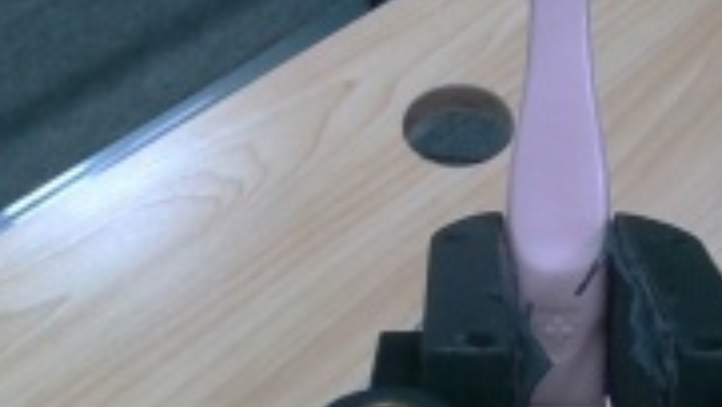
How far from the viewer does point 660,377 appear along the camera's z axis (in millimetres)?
79

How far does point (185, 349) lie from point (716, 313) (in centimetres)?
27.5

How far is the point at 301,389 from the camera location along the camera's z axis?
0.316 meters

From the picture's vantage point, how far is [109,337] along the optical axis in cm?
34.0

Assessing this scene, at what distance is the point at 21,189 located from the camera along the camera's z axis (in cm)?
122.7

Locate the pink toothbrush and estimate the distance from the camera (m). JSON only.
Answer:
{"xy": [560, 201], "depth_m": 0.096}

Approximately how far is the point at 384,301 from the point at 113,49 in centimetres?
113.9

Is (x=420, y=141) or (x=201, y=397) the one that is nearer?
(x=201, y=397)

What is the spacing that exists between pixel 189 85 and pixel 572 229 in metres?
1.267

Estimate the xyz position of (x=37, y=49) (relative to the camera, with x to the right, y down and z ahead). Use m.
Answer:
(-0.464, -0.219, 1.394)

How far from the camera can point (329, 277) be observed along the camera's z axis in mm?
345

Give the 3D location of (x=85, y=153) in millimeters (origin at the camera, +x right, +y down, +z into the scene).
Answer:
(-363, -62, 1257)

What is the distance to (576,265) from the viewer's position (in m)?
0.095

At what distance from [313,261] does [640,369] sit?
27.2 cm

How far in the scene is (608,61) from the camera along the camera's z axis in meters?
0.402

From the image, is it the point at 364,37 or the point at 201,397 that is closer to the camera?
the point at 201,397

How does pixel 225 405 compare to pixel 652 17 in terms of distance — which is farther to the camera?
pixel 652 17

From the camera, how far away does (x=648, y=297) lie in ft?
0.280
